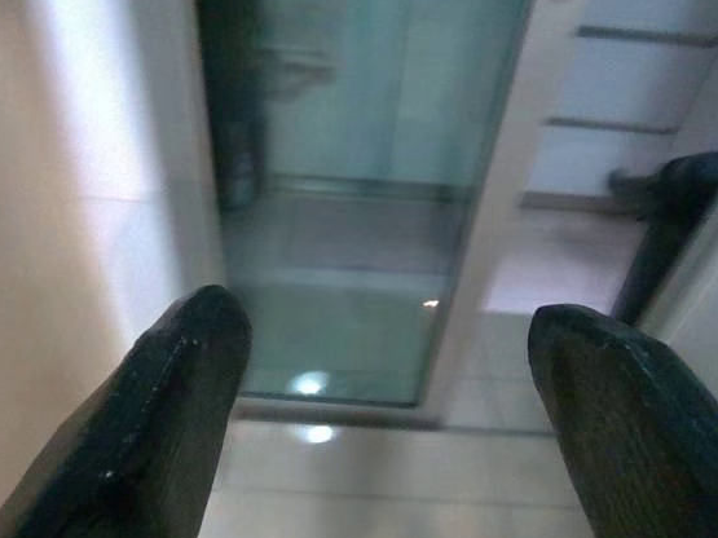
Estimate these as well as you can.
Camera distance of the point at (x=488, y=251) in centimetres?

77.0

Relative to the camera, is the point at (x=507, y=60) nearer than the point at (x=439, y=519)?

yes

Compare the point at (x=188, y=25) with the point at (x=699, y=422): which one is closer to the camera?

point at (x=699, y=422)

